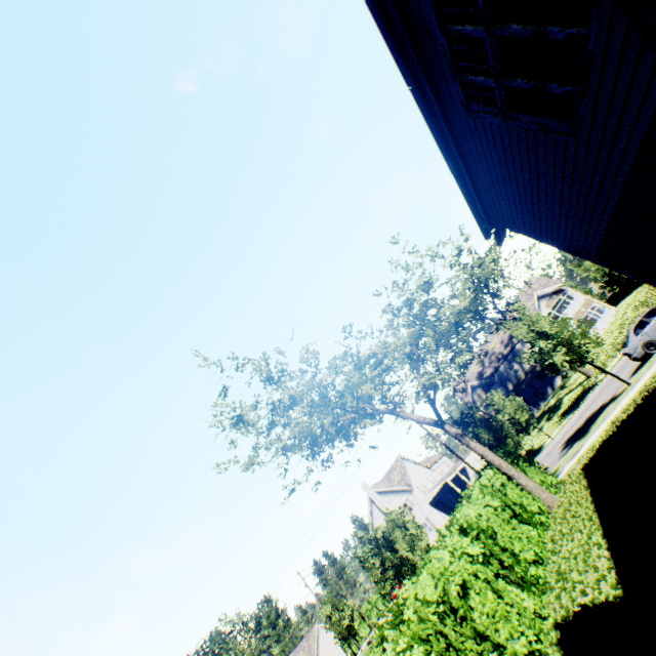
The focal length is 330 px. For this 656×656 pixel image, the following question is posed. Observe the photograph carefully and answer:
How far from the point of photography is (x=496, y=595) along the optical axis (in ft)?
24.1

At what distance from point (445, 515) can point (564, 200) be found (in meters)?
50.8

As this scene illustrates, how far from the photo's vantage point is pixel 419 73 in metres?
5.48

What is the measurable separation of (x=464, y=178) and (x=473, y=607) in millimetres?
9855

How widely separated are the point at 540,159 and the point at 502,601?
955cm

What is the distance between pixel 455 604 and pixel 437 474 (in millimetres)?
56697

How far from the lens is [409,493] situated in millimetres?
48500

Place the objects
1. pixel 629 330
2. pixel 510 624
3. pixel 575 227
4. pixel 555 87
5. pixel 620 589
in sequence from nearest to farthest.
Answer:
1. pixel 555 87
2. pixel 620 589
3. pixel 510 624
4. pixel 575 227
5. pixel 629 330

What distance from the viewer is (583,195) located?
261 inches

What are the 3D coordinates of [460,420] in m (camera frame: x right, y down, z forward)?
(9.22, 6.44, 22.78)

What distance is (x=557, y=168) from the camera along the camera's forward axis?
6250 millimetres

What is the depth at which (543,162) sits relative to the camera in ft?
20.7

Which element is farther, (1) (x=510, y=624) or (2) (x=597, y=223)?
(2) (x=597, y=223)

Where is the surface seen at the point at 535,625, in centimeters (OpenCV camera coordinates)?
(424, 609, 670)

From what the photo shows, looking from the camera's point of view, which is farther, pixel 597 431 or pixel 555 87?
pixel 597 431

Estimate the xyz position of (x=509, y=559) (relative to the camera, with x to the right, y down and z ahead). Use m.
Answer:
(5.08, 6.45, 9.16)

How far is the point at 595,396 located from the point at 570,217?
81.8 ft

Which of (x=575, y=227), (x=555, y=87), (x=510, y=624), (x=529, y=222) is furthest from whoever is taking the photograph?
(x=529, y=222)

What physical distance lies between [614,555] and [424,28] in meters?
10.2

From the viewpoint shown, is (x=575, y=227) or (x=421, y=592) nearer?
(x=421, y=592)

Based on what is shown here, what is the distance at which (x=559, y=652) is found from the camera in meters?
5.94

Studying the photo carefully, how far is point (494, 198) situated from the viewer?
9.24 metres

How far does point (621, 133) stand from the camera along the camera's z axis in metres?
4.61
